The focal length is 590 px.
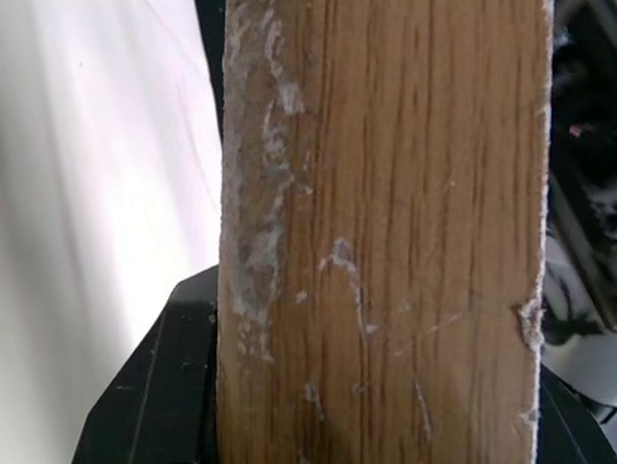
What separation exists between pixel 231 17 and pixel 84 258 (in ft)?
0.692

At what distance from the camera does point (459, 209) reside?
0.197 feet

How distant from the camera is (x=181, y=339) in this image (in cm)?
7.2

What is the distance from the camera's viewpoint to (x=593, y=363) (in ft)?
0.906

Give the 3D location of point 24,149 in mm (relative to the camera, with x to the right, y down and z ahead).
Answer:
(-110, -32, 220)

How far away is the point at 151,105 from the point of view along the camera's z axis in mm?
420

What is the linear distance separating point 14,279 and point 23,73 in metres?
0.091

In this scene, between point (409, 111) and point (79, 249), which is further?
point (79, 249)

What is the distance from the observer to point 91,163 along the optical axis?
28.1 cm

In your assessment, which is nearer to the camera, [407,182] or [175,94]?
[407,182]

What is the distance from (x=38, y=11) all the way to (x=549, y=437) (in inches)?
10.69

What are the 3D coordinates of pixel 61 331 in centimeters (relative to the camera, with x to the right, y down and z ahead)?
(-9.5, 3.8, 21.8)

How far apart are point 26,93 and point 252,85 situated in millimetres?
206

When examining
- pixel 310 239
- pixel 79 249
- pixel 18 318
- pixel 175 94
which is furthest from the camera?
pixel 175 94

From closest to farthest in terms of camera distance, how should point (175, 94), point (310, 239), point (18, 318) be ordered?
1. point (310, 239)
2. point (18, 318)
3. point (175, 94)

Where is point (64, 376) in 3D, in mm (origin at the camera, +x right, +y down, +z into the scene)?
(-91, 54, 212)

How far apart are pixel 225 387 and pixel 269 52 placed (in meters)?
0.035

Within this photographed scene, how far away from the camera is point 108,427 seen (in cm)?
6.3

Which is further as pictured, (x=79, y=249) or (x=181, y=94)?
(x=181, y=94)

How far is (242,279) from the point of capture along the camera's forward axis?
6.0cm

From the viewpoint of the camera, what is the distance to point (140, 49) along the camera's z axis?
426mm

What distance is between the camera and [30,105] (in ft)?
0.761
